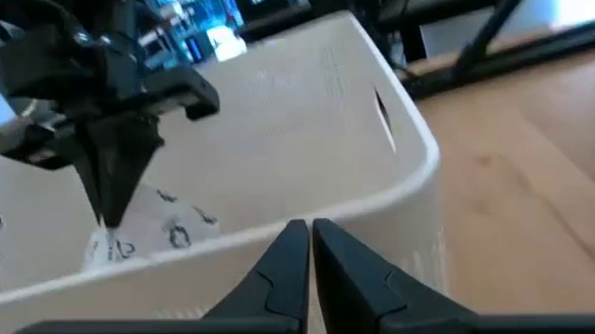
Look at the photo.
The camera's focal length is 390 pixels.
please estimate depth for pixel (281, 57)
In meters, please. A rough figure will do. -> 0.36m.
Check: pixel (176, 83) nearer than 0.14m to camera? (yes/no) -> No.
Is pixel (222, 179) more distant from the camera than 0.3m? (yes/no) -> Yes.
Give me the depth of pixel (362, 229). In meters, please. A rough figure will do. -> 0.11m.
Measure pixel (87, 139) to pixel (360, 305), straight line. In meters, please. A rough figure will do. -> 0.26m.
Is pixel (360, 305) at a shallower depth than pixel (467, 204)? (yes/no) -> Yes.
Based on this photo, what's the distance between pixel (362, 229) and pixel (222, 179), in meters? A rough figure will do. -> 0.32m.
